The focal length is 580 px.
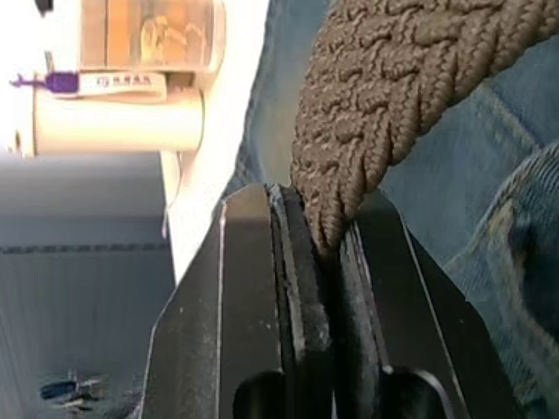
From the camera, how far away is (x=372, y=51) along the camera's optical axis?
0.073 meters

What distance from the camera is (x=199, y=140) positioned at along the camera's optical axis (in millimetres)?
592

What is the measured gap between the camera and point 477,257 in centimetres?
18.5

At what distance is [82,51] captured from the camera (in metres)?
0.463

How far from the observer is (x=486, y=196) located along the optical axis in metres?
0.182

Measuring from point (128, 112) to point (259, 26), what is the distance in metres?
0.191

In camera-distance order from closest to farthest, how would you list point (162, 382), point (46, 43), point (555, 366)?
point (162, 382) → point (555, 366) → point (46, 43)

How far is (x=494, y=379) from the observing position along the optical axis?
0.060 meters

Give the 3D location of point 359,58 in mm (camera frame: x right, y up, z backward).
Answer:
(10, 20, -74)

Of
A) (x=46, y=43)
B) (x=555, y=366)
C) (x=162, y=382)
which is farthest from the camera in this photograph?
(x=46, y=43)

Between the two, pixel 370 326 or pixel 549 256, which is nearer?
pixel 370 326

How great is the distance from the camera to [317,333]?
63 mm

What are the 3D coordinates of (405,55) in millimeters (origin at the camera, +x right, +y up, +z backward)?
(15, 19, -70)

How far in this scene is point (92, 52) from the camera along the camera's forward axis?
18.38 inches

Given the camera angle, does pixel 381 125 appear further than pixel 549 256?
No

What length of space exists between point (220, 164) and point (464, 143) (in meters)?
0.353

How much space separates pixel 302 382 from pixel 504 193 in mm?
130

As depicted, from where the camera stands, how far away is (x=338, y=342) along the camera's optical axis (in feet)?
0.222

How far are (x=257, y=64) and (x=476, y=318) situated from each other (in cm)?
35.6

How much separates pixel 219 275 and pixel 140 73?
486mm

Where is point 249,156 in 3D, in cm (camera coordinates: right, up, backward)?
(-2.3, 4.0, -42.6)

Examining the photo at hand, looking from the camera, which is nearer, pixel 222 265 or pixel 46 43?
pixel 222 265
